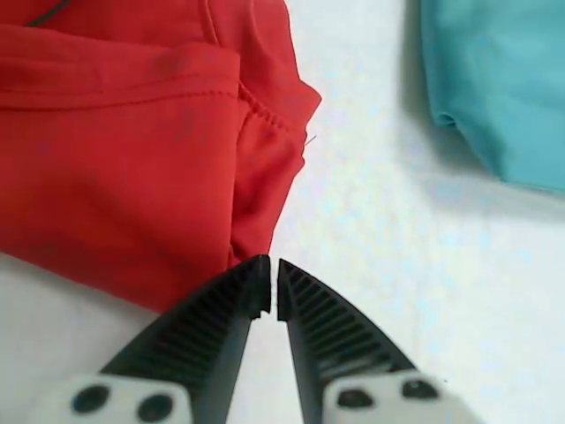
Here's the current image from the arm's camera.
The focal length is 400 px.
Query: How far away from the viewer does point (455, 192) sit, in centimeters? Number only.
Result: 17
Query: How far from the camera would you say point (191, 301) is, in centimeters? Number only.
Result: 11
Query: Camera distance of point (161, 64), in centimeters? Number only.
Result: 13
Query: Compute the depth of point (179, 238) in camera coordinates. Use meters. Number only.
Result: 0.12
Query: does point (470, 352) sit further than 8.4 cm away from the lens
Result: yep
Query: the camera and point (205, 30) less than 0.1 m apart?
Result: nope
